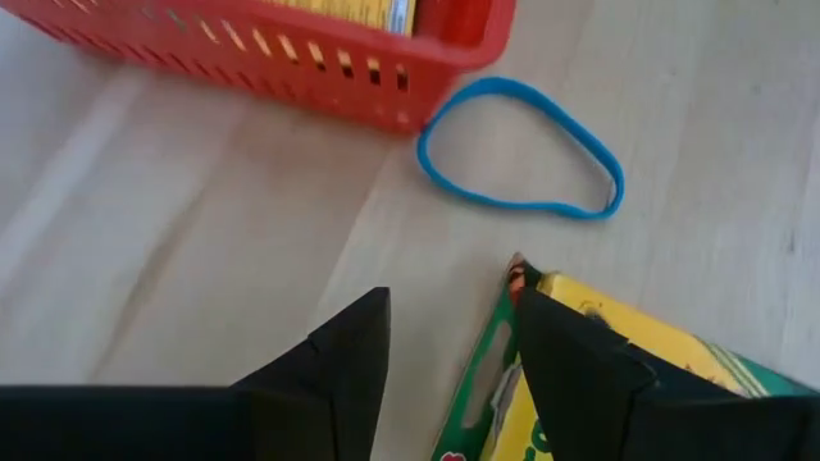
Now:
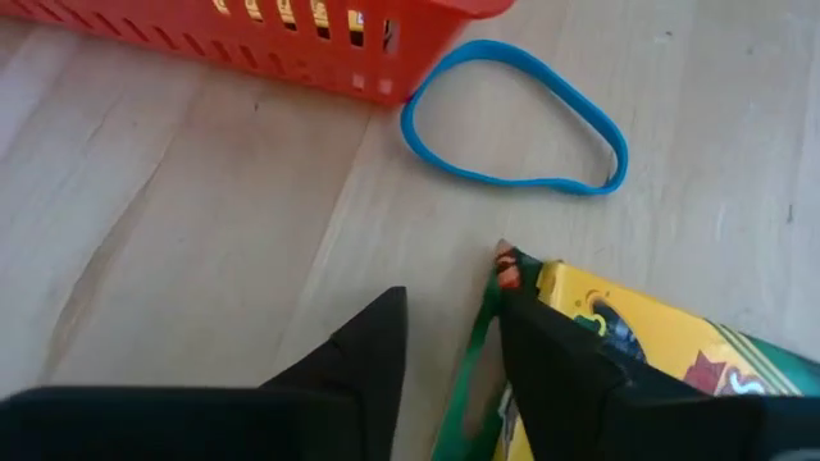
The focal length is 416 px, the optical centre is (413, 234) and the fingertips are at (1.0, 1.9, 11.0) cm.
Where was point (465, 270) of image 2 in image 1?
[472, 280]
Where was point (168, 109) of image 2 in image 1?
[220, 132]
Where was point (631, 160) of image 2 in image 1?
[629, 189]
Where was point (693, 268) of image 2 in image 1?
[688, 289]
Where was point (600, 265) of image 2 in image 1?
[596, 281]
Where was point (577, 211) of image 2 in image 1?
[576, 233]
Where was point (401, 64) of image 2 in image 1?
[414, 101]
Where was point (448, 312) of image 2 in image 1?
[453, 317]
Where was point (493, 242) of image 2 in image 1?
[506, 255]
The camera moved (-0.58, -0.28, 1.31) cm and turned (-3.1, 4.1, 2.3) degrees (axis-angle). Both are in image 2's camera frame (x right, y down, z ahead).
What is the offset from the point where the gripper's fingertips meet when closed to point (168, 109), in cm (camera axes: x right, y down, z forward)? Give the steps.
Match in image 1: (220, 132)
Lens distortion: small
Corrected for the turn = (220, 132) rotated by (3.1, -4.1, -2.3) degrees = (175, 112)
Disparity in x = 175 − 168 = 7 px, too small to triangulate
Depth ≈ 10.9 cm
Right of the camera = (x − centre x) × depth ÷ focal length = (168 − 413) × 10.9 ÷ 416 = -6.4 cm
Down from the camera = (y − centre y) × depth ÷ focal length = (109 − 234) × 10.9 ÷ 416 = -3.3 cm
From the fingertips = (right, down, depth) − fingertips = (-6.4, -3.3, 10.9) − (1.0, 1.9, 11.0) = (-7.4, -5.2, -0.1) cm
Between the fingers? no
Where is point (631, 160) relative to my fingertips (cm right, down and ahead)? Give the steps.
Match in image 1: (629, 189)
Lens distortion: small
Corrected for the turn = (629, 189) rotated by (3.1, -4.1, -2.3) degrees = (592, 160)
Disparity in x = 592 − 631 = -39 px
Pixels from centre = 592 − 413 = 179 px
Depth = (focal length × move right − pixels from centre × move ahead) ÷ disparity = (416 × (-0.58) − 179 × 1.31) ÷ (-39) = (-241.28 − 234.49) ÷ (-39) = -475.77 ÷ (-39) = 12.2 cm
Right of the camera = (x − centre x) × depth ÷ focal length = (631 − 413) × 12.2 ÷ 416 = 6.4 cm
Down from the camera = (y − centre y) × depth ÷ focal length = (160 − 234) × 12.2 ÷ 416 = -2.2 cm
From the fingertips = (right, down, depth) − fingertips = (6.4, -2.2, 12.2) − (1.0, 1.9, 11.0) = (5.4, -4.1, 1.2) cm
Between the fingers? no
